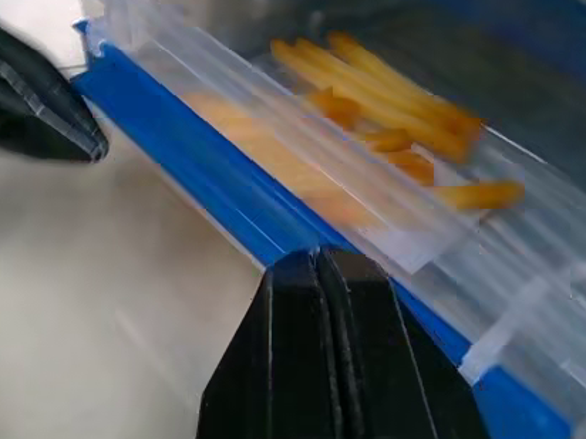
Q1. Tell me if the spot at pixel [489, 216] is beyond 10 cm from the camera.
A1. yes

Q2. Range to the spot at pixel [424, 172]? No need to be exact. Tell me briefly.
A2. About 20 cm.

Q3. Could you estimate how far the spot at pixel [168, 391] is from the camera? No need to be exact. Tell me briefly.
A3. Its depth is about 18 cm.

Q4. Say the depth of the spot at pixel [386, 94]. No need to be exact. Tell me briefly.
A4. Looks like 21 cm.

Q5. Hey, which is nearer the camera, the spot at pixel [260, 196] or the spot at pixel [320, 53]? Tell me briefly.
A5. Looks like the spot at pixel [260, 196].

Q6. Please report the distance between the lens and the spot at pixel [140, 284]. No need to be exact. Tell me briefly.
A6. 21 cm from the camera.

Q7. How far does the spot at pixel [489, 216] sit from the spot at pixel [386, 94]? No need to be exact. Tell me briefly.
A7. About 6 cm.

